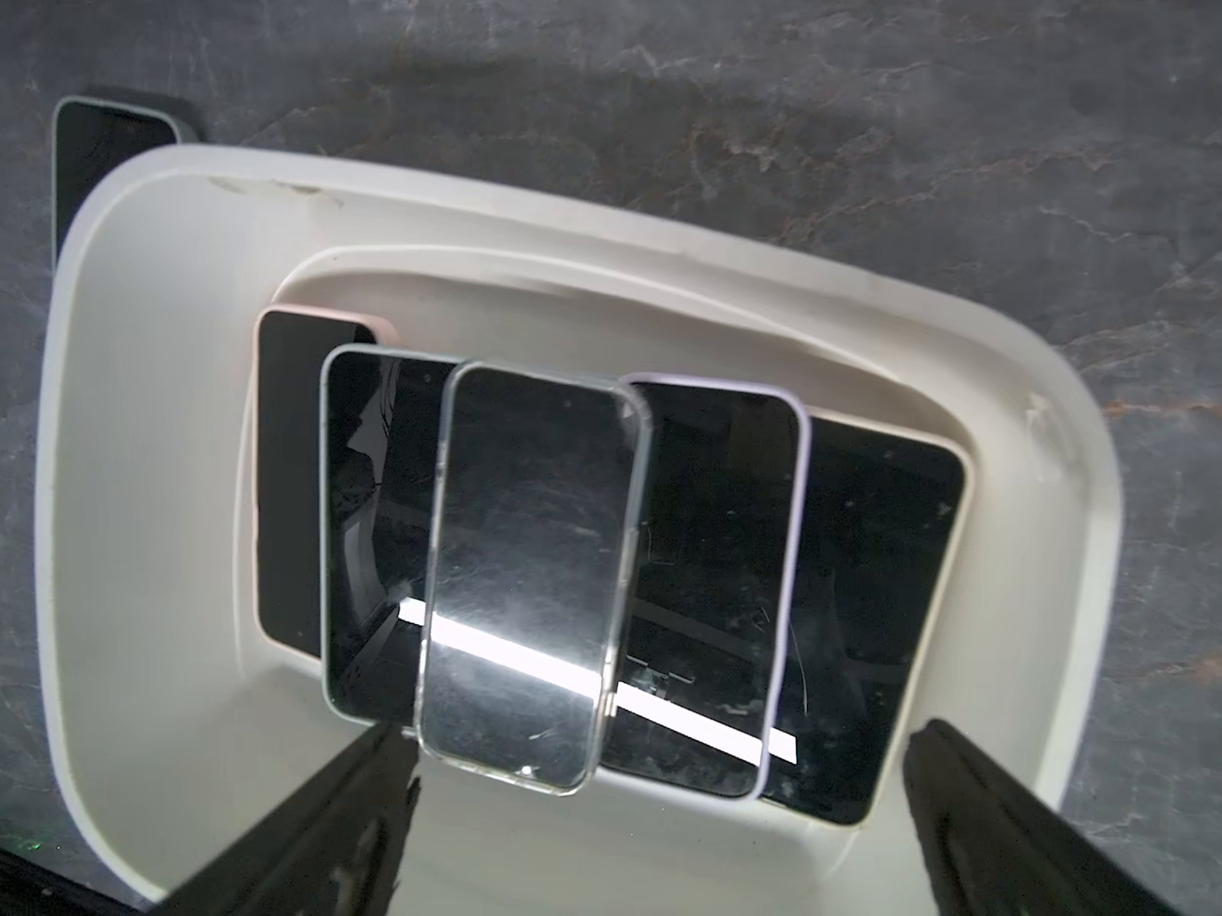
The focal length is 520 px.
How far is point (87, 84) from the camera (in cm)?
25.6
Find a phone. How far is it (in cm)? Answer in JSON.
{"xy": [300, 334], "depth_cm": 22.1}
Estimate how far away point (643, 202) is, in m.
0.225
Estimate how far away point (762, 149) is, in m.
0.216
